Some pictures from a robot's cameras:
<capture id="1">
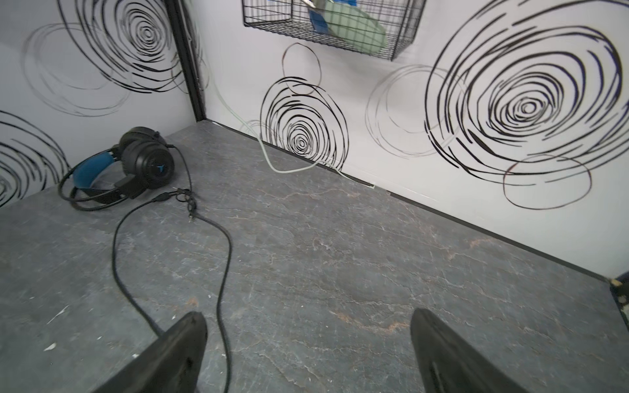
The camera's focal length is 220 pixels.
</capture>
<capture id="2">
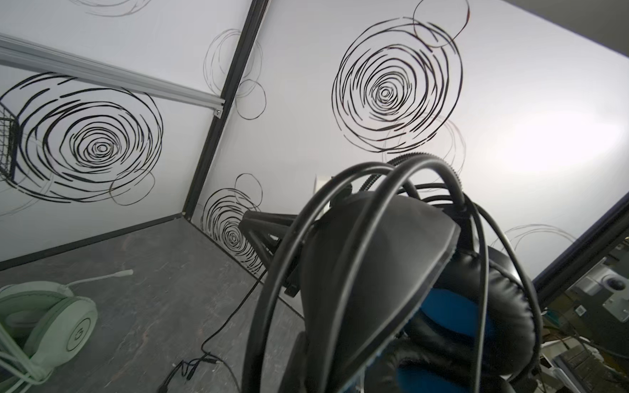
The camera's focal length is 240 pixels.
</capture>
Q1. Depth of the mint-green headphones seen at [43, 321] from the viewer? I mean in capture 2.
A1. 380 mm

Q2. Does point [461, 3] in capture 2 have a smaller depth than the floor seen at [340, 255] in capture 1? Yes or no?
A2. no

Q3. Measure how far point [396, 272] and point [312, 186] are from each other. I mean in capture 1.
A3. 269 mm

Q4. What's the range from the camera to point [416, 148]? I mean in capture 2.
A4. 638 mm

